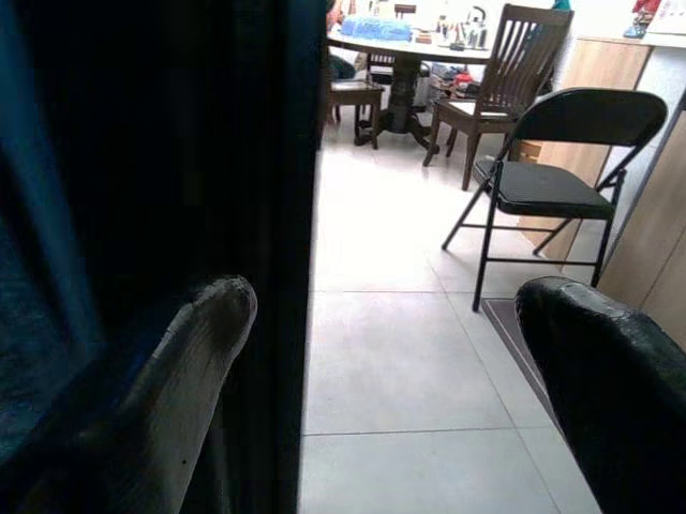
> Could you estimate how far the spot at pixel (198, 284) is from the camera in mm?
85 mm
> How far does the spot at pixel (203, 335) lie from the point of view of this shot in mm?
77 mm
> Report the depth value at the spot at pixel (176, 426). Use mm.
67 mm
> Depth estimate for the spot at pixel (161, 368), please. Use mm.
64 mm
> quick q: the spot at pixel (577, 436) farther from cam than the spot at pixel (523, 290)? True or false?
false
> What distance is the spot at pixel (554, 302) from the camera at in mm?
87 mm
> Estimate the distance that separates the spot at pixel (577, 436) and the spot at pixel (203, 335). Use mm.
72 mm
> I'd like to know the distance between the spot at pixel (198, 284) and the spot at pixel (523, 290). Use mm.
73 mm
